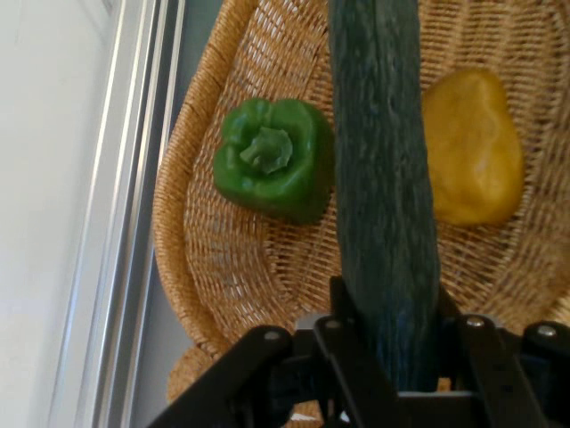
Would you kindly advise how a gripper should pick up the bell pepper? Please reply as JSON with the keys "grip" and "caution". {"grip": "close gently around the sides of the body", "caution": "avoid squeezing hard or pulling on the stem"}
Tell me if the surface at column 432, row 90 is nearer to the camera than 80 centimetres. yes
Need to know if the surface at column 3, row 237 is further from the camera than the green bell pepper seen at column 272, row 160. yes
Give an estimate of the distance between the cucumber seen at column 382, row 178 and the basket seen at column 196, row 267. roughly 22.9 centimetres
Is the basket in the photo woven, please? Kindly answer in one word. Yes
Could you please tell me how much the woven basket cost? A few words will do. Can't tell from the photo.
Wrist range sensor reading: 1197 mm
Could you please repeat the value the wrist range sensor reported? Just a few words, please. 1197 mm
